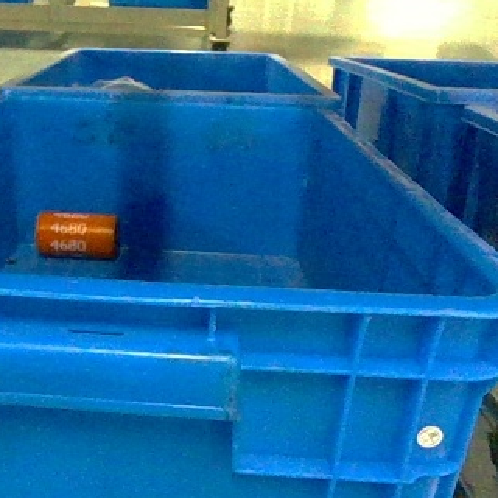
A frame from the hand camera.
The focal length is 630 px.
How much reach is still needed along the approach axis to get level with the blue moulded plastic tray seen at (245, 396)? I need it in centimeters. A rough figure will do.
10

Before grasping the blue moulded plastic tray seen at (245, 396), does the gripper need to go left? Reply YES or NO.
NO

